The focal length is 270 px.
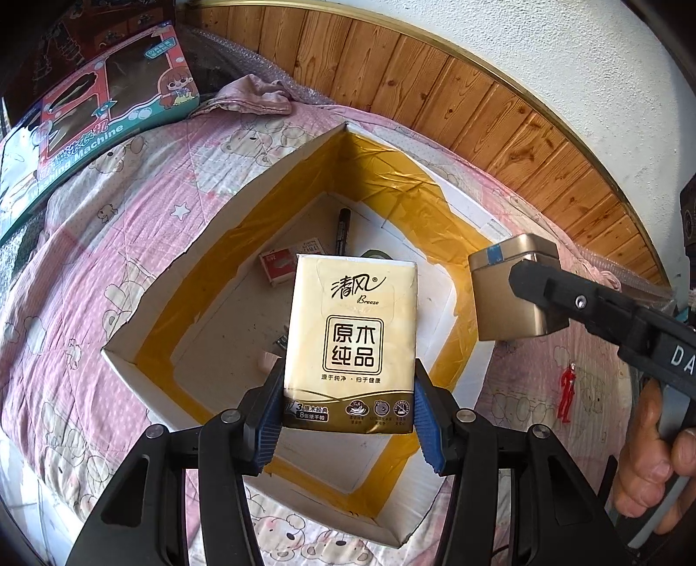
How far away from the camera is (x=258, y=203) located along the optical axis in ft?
0.699

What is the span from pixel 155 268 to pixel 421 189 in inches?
12.44

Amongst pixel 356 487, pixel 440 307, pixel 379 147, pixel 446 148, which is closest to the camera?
pixel 356 487

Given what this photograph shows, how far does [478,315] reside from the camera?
0.137m

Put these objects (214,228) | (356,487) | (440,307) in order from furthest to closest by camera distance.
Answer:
1. (440,307)
2. (356,487)
3. (214,228)

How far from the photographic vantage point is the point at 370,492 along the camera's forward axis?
187mm

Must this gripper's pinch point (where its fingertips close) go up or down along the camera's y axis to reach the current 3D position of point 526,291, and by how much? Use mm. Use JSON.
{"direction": "up", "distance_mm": 37}

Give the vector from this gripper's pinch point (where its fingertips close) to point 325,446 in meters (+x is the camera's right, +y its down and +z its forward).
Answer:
(-0.022, 0.112, 0.099)

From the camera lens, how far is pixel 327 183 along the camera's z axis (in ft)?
1.063

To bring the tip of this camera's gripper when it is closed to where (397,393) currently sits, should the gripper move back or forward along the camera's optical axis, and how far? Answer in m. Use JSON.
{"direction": "back", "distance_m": 0.033}

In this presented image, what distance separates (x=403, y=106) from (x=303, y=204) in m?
0.326

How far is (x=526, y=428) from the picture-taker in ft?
0.952

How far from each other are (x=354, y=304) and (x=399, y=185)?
0.221 meters

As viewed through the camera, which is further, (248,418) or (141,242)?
(141,242)

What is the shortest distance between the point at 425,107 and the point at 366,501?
1.964 feet

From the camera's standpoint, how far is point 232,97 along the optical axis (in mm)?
322

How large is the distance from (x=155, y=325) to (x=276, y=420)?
140mm

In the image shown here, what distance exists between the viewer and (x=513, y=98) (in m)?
0.314

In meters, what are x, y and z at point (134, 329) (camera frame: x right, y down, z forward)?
(-0.139, 0.022, 0.132)

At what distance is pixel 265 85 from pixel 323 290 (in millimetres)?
518

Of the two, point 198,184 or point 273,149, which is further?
point 273,149

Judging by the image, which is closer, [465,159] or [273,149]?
[273,149]

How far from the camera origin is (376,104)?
434mm

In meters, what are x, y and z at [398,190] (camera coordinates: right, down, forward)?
(0.058, -0.120, 0.285)

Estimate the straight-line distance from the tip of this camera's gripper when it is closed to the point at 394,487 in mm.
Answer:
125

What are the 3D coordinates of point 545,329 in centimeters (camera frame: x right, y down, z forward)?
(9.5, 1.6, 10.2)

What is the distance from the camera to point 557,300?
8.8cm
